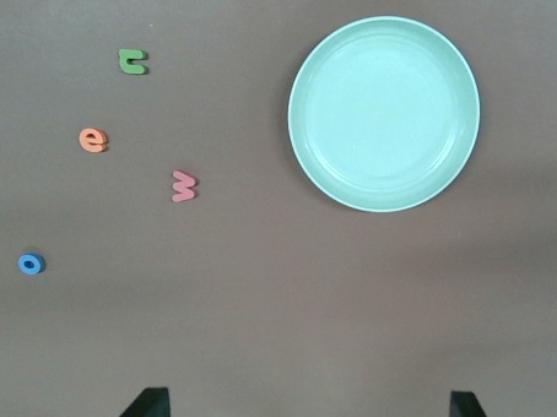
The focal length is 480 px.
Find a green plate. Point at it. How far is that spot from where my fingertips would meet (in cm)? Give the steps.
Where the fingertips would meet: pixel (314, 401), depth ≈ 16.4 cm
Green plate: pixel (383, 114), depth ≈ 50.5 cm
Forward = object depth − fingertip depth = 50.5 − 16.4 = 34.1 cm
Right of the fingertips ≈ 5.1 cm
Down from the fingertips ≈ -18.1 cm
Distance = √(forward² + right² + down²) = √(34.1² + 5.1² + (-18.1)²) = 38.9 cm
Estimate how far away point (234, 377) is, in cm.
61.3
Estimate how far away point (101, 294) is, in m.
0.572
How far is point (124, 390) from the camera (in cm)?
61.6
